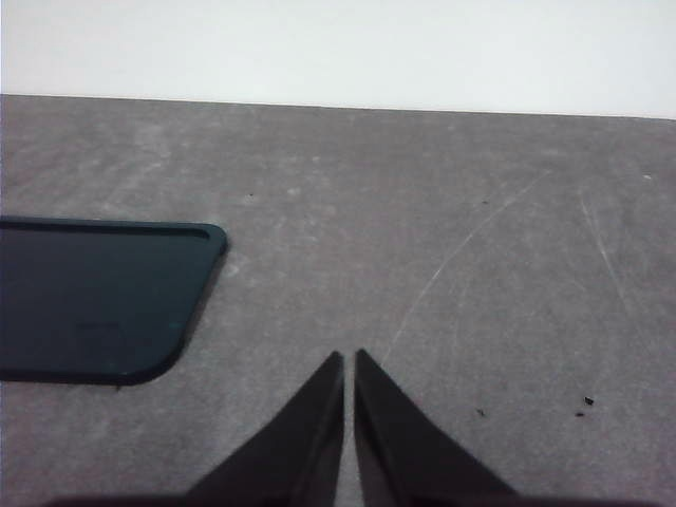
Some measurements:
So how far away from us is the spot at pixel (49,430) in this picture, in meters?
0.235 meters.

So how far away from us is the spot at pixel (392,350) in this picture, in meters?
0.290 meters.

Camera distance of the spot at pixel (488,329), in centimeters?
30.9 centimeters.

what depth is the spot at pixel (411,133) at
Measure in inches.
24.3 inches.

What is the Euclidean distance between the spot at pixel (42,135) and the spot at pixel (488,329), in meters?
0.549 meters.

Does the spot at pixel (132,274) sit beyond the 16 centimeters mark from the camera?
Yes.

